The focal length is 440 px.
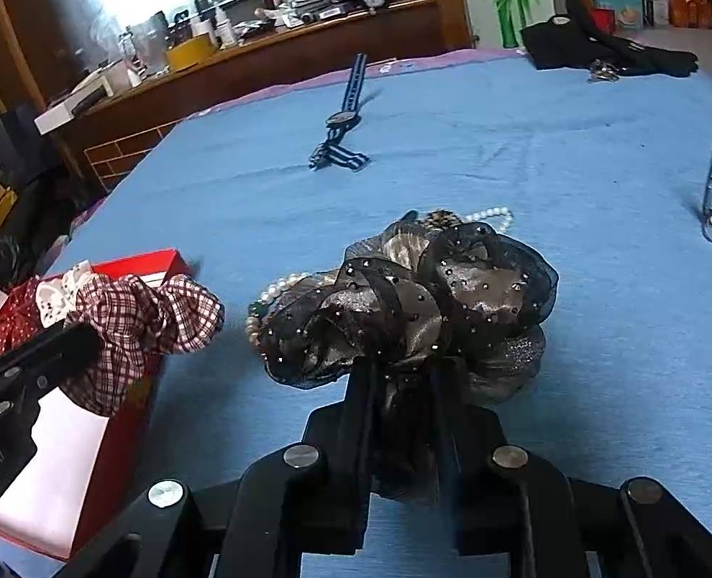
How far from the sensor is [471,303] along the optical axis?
5.14 inches

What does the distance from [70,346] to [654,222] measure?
0.362 meters

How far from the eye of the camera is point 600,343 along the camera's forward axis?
0.219 m

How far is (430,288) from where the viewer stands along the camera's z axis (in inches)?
5.33

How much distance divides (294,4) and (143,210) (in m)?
0.571

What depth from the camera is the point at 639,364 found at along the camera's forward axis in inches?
7.91

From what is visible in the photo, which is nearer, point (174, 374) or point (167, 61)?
point (174, 374)

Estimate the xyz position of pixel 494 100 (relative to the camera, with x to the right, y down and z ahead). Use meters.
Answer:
(0.164, -0.227, 0.479)

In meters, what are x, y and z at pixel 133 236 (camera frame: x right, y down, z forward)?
(-0.269, -0.058, 0.481)

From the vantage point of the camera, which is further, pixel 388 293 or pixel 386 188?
pixel 386 188

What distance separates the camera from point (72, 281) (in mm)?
356

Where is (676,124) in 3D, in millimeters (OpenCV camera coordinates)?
(331, -167, 346)

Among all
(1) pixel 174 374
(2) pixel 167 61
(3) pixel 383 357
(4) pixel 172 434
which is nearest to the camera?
(3) pixel 383 357

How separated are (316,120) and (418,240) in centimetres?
47.3

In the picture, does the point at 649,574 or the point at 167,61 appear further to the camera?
the point at 167,61

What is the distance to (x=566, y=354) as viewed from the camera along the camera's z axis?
0.223 m

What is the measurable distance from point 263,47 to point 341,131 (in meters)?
0.455

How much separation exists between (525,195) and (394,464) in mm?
277

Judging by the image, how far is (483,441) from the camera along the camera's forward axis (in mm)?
84

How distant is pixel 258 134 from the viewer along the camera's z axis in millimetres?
591

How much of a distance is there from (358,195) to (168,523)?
1.190ft

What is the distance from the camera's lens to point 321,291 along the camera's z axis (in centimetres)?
13.8

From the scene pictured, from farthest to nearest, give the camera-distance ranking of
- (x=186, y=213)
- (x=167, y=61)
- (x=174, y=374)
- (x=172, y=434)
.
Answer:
(x=167, y=61), (x=186, y=213), (x=174, y=374), (x=172, y=434)
